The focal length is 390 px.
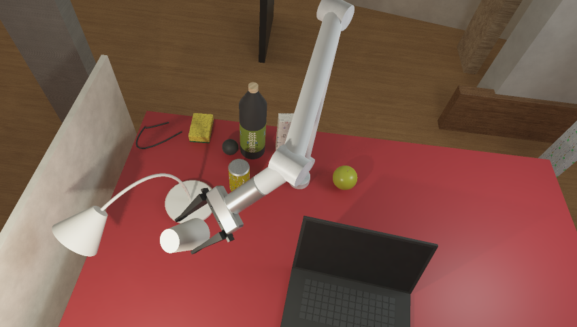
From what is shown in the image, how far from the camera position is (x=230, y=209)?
0.738 meters

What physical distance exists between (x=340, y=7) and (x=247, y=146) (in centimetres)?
63.4

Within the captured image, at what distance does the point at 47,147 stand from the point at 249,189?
6.757 ft

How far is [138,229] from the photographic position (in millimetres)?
1185

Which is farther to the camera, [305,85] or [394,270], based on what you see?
[394,270]

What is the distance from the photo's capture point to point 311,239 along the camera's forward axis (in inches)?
41.48

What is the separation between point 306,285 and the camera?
111.6 cm

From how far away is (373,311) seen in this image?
1088 millimetres

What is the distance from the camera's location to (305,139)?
0.714m

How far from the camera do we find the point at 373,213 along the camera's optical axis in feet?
4.213

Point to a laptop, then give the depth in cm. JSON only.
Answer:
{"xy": [352, 276], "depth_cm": 112.1}

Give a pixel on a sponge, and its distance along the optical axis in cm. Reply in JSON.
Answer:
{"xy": [201, 128], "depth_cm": 138.6}

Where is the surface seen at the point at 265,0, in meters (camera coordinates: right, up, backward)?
(-0.148, 1.027, -2.441)

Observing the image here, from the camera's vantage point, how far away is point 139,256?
1.136m

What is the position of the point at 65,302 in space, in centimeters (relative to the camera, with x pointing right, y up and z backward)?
(-68.6, -42.6, -119.2)

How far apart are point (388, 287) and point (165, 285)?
638 millimetres

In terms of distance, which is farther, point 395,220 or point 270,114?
point 270,114

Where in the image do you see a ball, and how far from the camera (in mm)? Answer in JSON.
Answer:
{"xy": [230, 146], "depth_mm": 1330}

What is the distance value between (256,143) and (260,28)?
1.561 metres

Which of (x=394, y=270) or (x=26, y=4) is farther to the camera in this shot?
(x=26, y=4)

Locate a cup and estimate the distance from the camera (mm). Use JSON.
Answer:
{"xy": [185, 236], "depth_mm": 767}
